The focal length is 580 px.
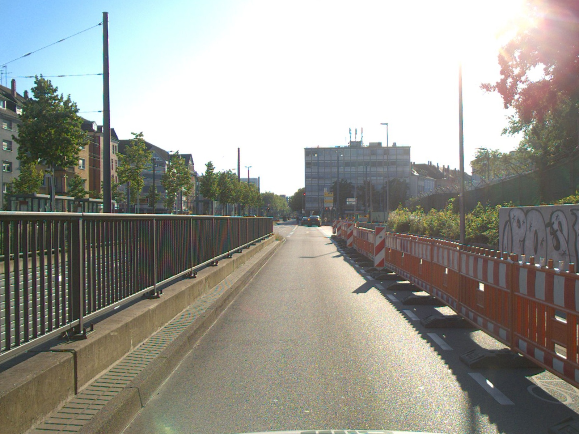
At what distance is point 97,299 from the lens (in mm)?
5413

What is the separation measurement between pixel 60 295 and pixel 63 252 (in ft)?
1.06

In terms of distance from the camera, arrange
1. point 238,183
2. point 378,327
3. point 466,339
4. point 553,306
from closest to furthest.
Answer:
point 553,306
point 466,339
point 378,327
point 238,183

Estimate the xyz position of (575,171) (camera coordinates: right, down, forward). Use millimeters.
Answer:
(7611, -1162, 15230)

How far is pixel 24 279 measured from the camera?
4.05 meters

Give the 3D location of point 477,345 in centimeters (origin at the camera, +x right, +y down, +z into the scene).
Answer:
(226, 147, 694)

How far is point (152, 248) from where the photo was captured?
737 cm

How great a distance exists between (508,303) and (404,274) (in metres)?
7.26

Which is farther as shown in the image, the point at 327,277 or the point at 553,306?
the point at 327,277

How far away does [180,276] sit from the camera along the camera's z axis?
8.94m

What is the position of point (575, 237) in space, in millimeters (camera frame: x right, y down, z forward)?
(5308, 367, 10605)

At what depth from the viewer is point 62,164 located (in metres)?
19.9

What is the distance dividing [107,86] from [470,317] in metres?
21.8

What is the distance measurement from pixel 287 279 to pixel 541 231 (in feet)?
19.4

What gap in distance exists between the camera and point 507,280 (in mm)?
6399

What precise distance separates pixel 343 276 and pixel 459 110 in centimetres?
682

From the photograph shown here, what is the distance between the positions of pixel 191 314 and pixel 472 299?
381 centimetres

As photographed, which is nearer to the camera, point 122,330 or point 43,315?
point 43,315

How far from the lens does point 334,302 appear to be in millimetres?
10276

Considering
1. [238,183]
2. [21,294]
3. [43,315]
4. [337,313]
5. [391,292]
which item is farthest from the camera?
[238,183]

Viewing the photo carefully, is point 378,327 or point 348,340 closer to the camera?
point 348,340

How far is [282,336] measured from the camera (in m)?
7.46

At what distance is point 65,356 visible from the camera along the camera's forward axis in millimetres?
4323
